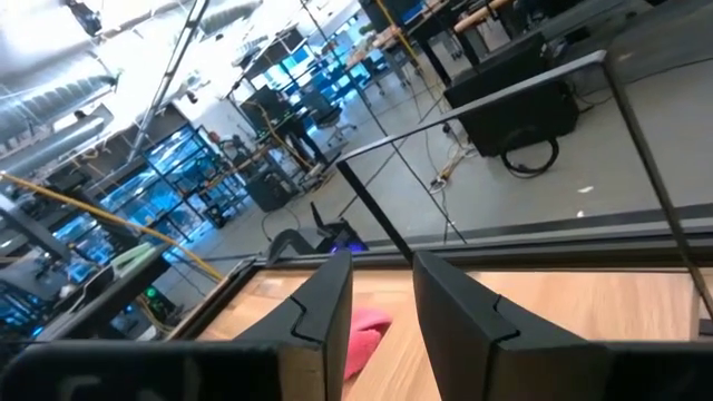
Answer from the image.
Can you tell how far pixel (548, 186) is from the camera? ~1.96 m
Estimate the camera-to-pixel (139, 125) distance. ~4.92 m
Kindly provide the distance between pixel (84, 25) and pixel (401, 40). ~3.14 m
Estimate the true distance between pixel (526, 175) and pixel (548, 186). ~0.24 m
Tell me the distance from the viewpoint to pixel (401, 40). ~3.09 m
